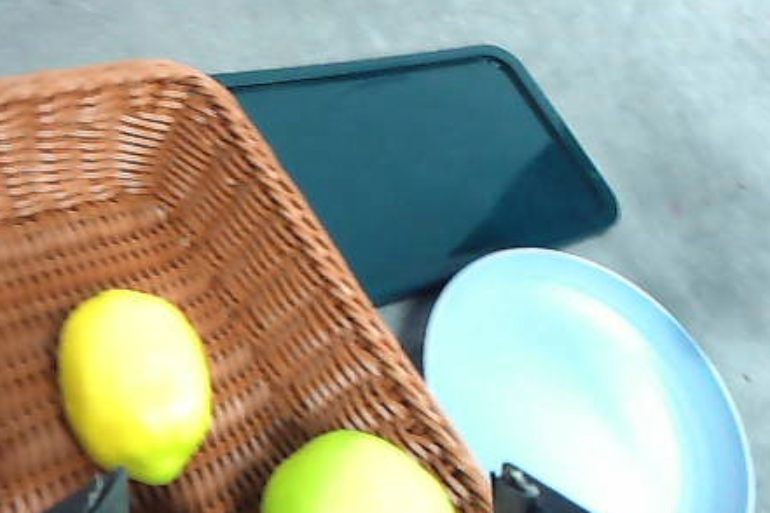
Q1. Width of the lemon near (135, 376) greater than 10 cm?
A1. no

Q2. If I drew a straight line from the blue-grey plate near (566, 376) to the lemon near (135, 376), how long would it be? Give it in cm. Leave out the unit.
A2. 26.9

